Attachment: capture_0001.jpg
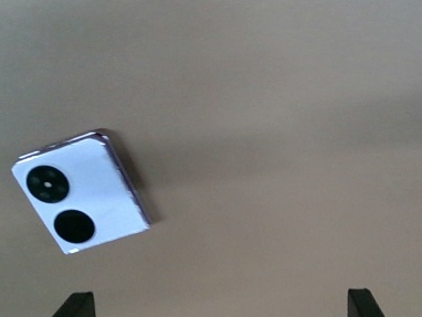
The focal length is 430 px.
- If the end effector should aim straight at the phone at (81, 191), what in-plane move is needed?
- left: 11.0 cm, then up: 0.7 cm
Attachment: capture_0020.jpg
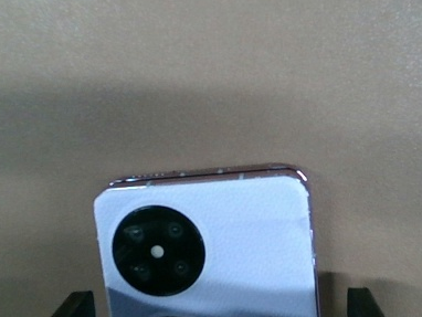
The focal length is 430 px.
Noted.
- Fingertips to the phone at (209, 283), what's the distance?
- about 2.9 cm
